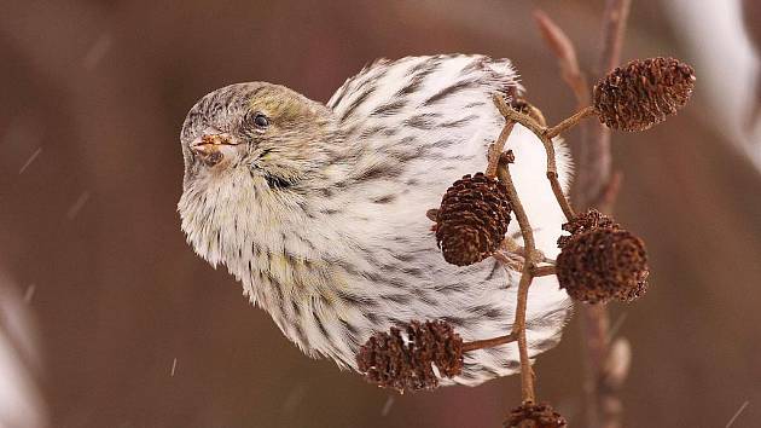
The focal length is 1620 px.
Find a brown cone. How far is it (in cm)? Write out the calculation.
Location: (412, 356)
Edge pixels: (358, 365), (462, 347)
Span in pixels = √((462 - 358)² + (365 - 347)²) = 106 px
True span ≈ 1.5 cm
Distance from the camera = focal length · true span / span in pixels = 1620 · 1.5 / 106 = 22.9 cm
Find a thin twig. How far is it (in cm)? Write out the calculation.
Location: (524, 281)
Edge pixels: (507, 157), (529, 399)
Span in pixels = √((529 - 507)² + (399 - 157)²) = 243 px
True span ≈ 3.5 cm
Distance from the camera = focal length · true span / span in pixels = 1620 · 3.5 / 243 = 23.3 cm
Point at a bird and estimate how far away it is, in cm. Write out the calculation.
Location: (370, 206)
Edge pixels: (185, 158), (555, 253)
Span in pixels = √((555 - 185)² + (253 - 158)²) = 382 px
True span ≈ 6.7 cm
Distance from the camera = focal length · true span / span in pixels = 1620 · 6.7 / 382 = 28.4 cm
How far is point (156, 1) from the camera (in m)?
0.35
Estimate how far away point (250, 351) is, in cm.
36.1
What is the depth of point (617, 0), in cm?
27.7
